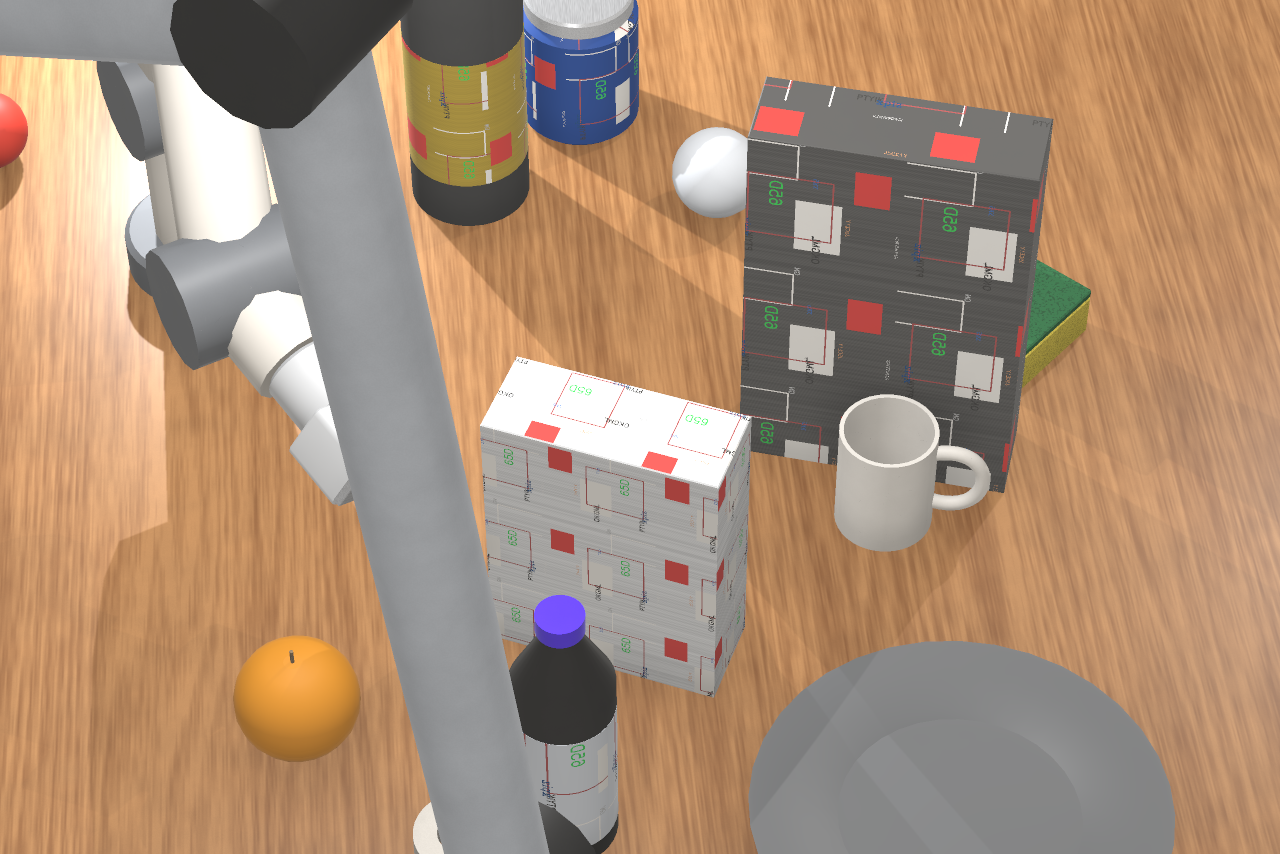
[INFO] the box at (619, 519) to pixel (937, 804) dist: 0.27 m.
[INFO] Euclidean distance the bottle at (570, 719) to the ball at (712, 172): 0.59 m.
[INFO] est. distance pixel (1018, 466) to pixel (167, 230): 0.63 m.
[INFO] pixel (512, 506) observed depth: 2.09 m.
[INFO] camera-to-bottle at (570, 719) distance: 1.96 m.
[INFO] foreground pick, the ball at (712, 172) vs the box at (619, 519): The box.
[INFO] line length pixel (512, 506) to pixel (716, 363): 0.32 m.
